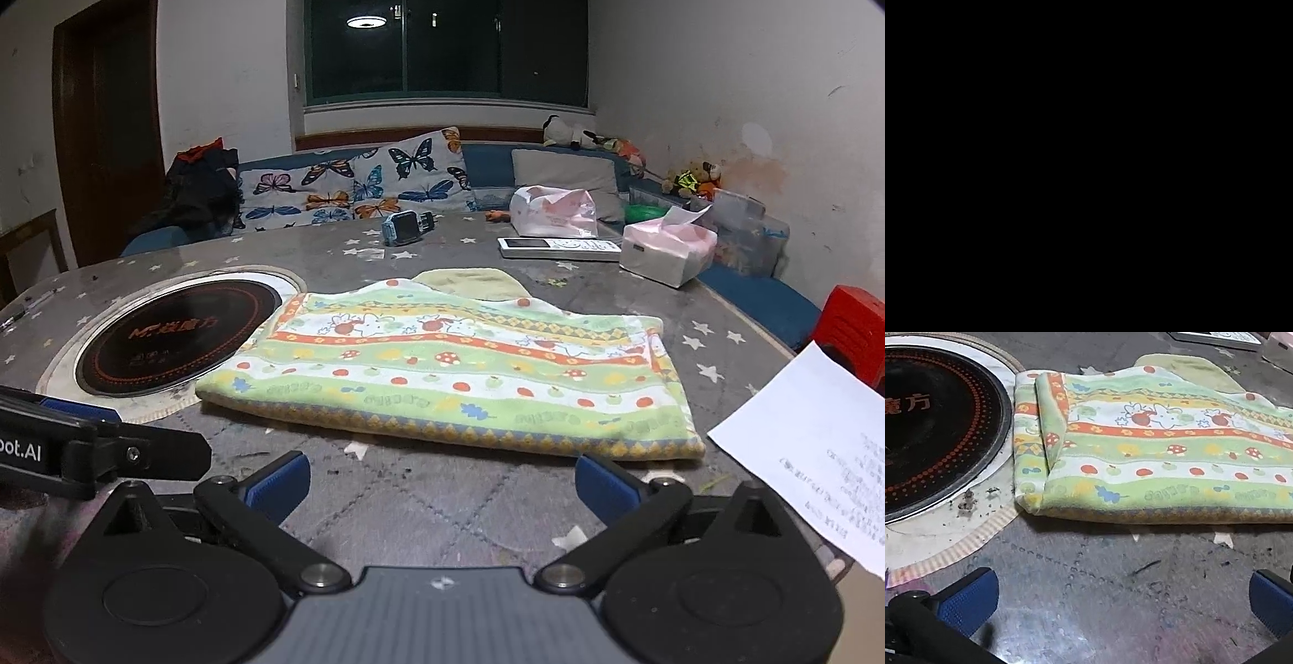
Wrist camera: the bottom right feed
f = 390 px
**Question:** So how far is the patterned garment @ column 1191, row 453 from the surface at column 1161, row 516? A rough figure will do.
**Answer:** approx 6 cm

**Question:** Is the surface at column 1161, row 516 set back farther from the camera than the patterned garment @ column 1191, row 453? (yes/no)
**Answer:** No

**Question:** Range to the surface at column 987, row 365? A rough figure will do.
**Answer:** Roughly 35 cm from the viewpoint.

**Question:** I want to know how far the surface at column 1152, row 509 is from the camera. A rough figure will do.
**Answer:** The depth is 22 cm.

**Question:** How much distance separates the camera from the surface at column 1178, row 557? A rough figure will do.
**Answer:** It's roughly 22 cm from the lens.

